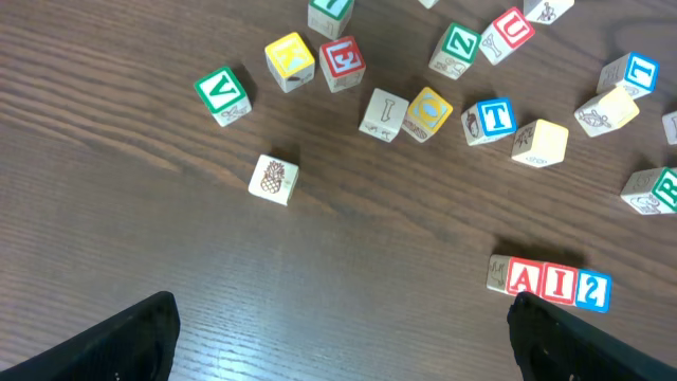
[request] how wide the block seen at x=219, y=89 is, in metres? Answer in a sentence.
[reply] To fit around the block seen at x=219, y=89, the fingers should spread 0.030 m.
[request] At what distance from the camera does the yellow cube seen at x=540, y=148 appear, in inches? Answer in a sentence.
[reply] The depth of the yellow cube seen at x=540, y=148 is 11.2 in.
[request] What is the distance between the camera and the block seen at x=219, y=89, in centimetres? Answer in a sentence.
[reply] Looking through the camera, the block seen at x=219, y=89 is about 26.1 cm away.
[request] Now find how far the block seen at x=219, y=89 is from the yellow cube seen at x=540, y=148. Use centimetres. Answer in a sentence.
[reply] The Euclidean distance from the yellow cube seen at x=540, y=148 to the block seen at x=219, y=89 measures 26.3 cm.
